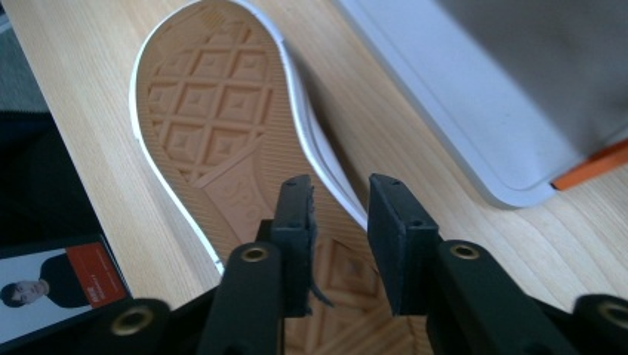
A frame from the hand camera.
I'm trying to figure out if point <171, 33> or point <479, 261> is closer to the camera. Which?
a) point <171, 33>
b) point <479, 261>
b
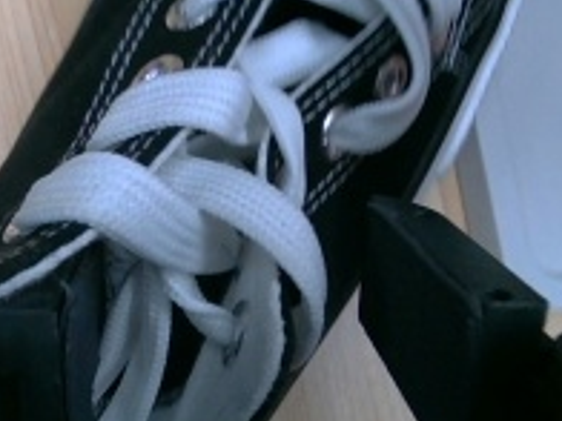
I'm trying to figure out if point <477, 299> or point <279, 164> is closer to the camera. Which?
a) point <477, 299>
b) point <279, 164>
a
